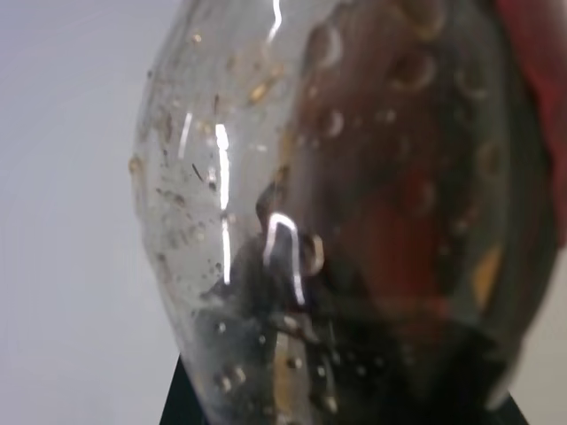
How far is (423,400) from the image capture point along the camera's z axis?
60 millimetres

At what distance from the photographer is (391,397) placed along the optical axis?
0.199ft

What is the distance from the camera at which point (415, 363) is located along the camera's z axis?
63 mm

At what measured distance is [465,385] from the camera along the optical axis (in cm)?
6.2
